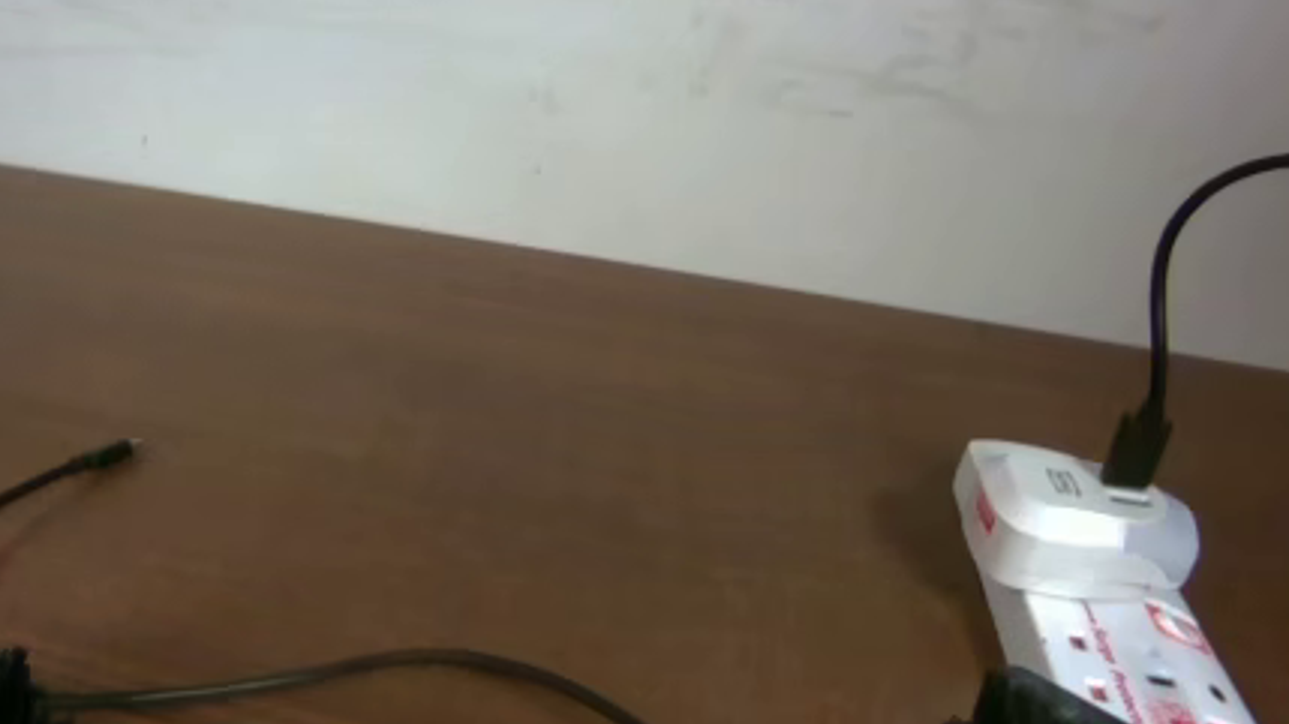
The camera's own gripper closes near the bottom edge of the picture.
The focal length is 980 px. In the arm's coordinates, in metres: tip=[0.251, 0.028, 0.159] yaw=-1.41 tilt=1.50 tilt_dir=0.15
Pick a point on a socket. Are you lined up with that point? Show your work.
Socket: at (1119, 608)
Spot straight below the gripper: below the picture
Gap right in the picture ~ 0.222 m
Gap up in the picture ~ 0.185 m
Picture right, in the arm's axes = (cos(yaw), sin(yaw)) = (cos(-1.41), sin(-1.41)) = (0.160, -0.987)
Picture up, in the arm's axes = (-sin(yaw), cos(yaw)) = (0.987, 0.160)
Move = gap right * picture right + gap up * picture up = 0.222 * (0.160, -0.987) + 0.185 * (0.987, 0.160) = (0.218, -0.190) m
New position = tip + move = (0.251, 0.028) + (0.218, -0.190) = (0.469, -0.162) m
Length of the move = sqrt(0.218**2 + (-0.190)**2) = 0.289 m
Lined up (within 0.02 m)? 0.289 >= 0.02, so no
